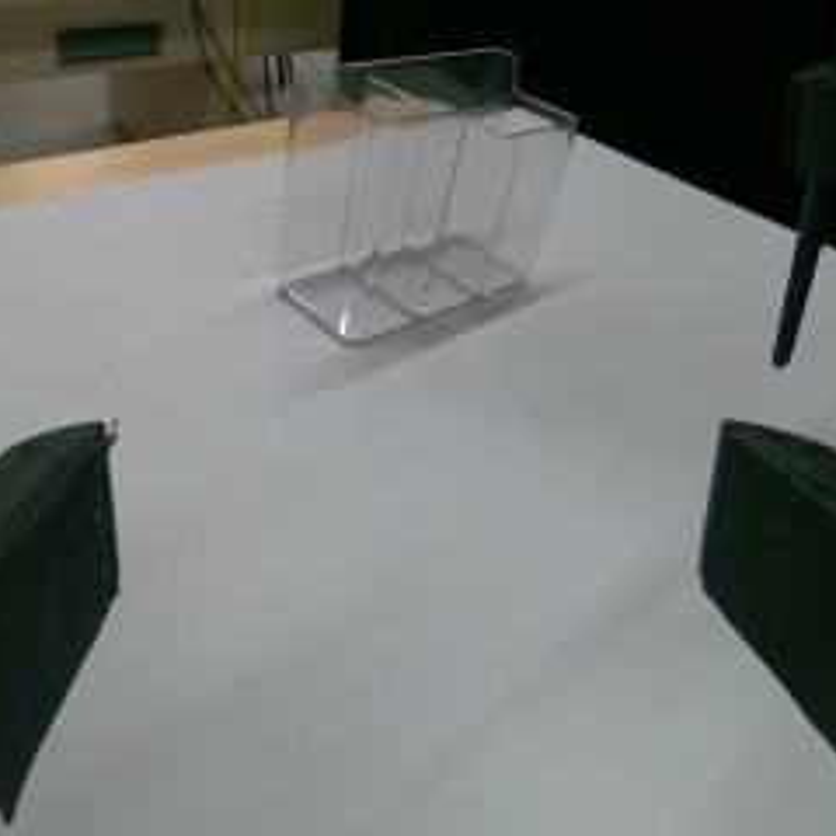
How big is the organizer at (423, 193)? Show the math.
Physical size ≈ 11.8 cm
Edge pixels: (428, 57), (428, 315)
Size in pixels = 315 - 57 = 258 px
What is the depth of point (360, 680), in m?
0.21
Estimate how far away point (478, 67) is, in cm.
36.1
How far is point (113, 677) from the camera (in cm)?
20.2
